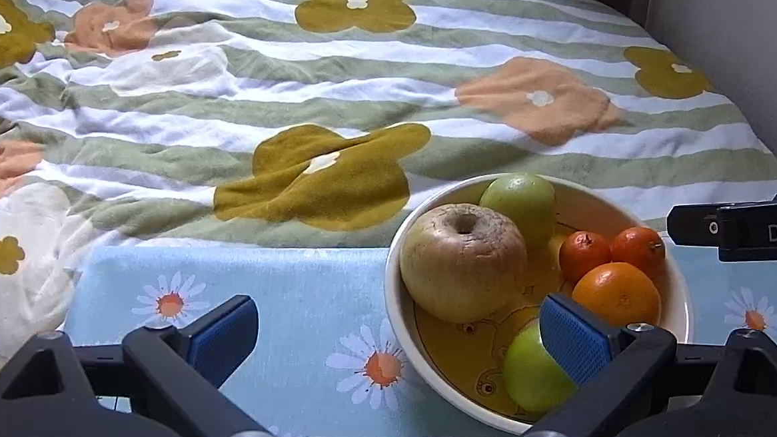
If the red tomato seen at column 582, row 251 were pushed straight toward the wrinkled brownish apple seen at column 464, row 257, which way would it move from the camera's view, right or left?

left

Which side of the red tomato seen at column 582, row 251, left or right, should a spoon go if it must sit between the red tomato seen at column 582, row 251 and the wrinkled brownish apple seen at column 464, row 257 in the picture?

left

